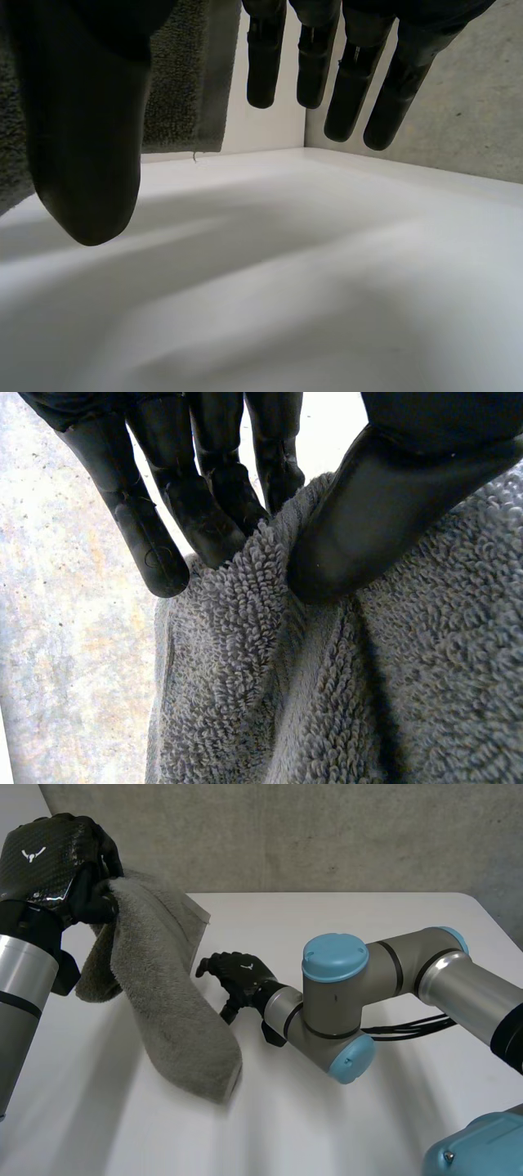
Input: How far is the spot at pixel <63, 504> from me, looking through this camera? I need it in m. Reply in plain English.
Output: Measured from the camera, the spot at pixel <63, 504> is 0.680 m away.
Input: How far away does the spot at pixel <136, 593> sit from the point where this was shot? I need it in m. Reply in plain English.
Output: From where the picture was taken, the spot at pixel <136, 593> is about 0.672 m away.
Input: The spot at pixel <28, 676>: more than 1 m from the lens or not? (Y/N)
Output: N
Input: 0.4 m — is the spot at pixel <26, 728> closer than that to the camera? (Y/N)
Output: N
